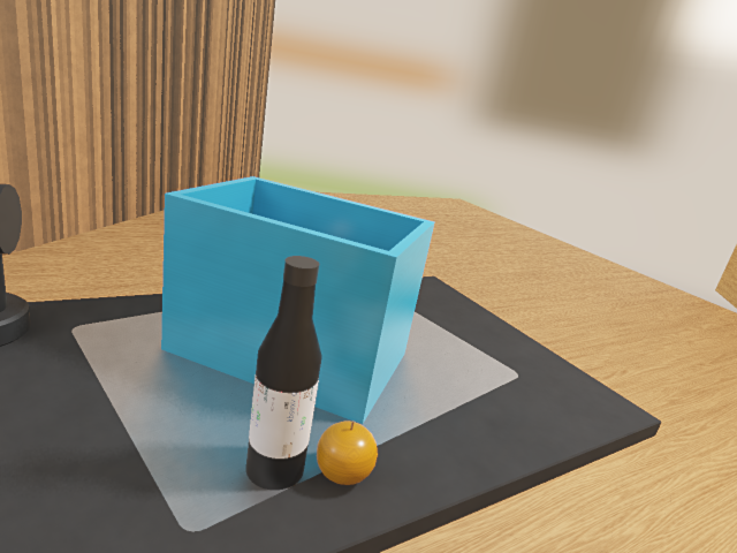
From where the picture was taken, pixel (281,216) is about 76.3 centimetres away.
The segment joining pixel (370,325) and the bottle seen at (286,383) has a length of 14.6 centimetres.
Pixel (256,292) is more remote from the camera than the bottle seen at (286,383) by 15.6 centimetres.
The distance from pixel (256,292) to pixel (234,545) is 27.5 centimetres.
